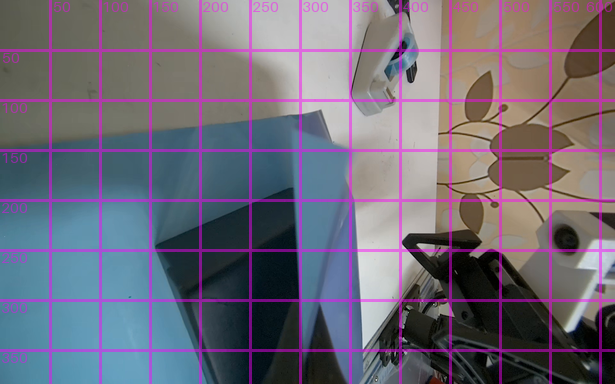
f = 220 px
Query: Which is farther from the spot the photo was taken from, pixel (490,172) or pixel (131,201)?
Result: pixel (490,172)
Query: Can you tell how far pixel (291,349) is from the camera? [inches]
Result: 2.6
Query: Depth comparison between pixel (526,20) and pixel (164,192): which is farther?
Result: pixel (526,20)
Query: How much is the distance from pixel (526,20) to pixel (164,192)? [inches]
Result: 29.7
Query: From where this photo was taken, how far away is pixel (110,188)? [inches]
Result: 5.1
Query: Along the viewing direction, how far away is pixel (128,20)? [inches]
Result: 5.1
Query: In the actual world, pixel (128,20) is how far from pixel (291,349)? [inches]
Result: 7.3
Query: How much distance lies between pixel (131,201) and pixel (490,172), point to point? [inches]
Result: 29.4
